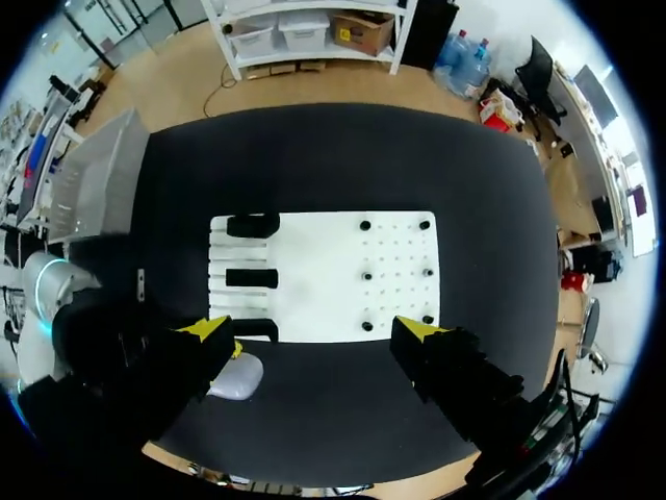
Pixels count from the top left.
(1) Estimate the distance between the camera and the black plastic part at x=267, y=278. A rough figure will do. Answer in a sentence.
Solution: I'd say 9 in.
